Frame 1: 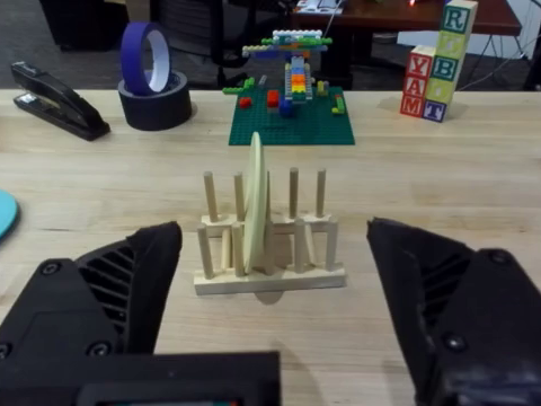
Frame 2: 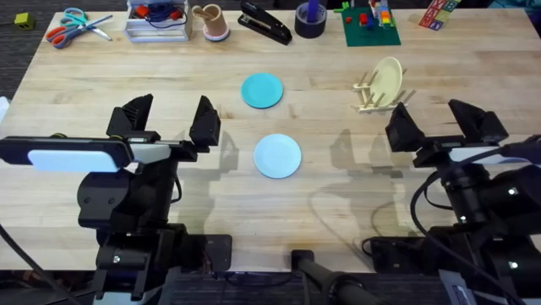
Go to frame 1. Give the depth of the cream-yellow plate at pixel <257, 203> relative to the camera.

283mm

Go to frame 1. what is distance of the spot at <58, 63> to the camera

3003mm

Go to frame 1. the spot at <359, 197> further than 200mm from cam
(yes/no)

yes

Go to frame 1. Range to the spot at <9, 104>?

624mm

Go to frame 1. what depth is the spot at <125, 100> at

537mm

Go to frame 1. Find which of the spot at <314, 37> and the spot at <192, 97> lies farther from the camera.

the spot at <192, 97>

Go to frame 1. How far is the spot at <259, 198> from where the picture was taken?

285mm

